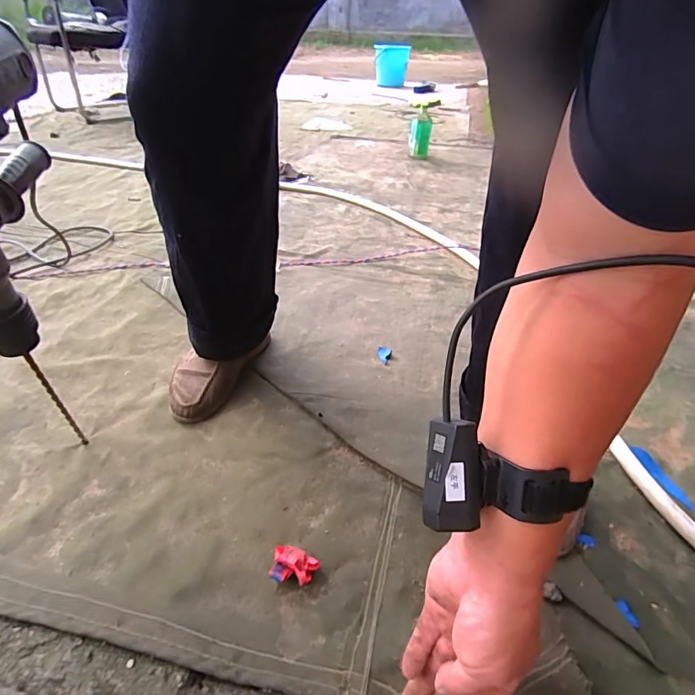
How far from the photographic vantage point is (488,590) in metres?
0.29

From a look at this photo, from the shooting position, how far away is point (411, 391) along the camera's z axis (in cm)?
72.5

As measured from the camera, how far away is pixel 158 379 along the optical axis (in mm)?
730

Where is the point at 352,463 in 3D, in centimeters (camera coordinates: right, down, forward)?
(0.7, 16.0, 60.3)

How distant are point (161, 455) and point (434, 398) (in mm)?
410

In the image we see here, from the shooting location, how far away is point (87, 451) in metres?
0.61

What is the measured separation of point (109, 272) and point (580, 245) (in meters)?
1.02

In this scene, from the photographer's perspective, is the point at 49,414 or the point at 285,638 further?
the point at 49,414

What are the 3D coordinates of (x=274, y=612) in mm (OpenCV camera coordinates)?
(-72, 264, 439)

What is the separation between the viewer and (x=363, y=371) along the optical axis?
0.76 meters

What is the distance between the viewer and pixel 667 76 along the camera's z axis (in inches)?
6.45

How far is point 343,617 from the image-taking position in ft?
1.43

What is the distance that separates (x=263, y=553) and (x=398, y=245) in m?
0.92

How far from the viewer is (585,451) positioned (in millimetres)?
273

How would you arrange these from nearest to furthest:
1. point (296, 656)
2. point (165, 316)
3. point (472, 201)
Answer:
1. point (296, 656)
2. point (165, 316)
3. point (472, 201)

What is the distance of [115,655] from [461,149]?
7.694 feet

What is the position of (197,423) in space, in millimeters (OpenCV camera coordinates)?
(-218, 111, 637)

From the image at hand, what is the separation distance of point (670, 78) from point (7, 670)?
23.26 inches

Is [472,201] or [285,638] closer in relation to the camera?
[285,638]

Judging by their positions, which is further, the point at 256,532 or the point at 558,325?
the point at 256,532

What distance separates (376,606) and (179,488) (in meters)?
0.28

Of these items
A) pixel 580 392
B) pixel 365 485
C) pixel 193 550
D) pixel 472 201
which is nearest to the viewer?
pixel 580 392

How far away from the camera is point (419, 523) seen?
52.4cm
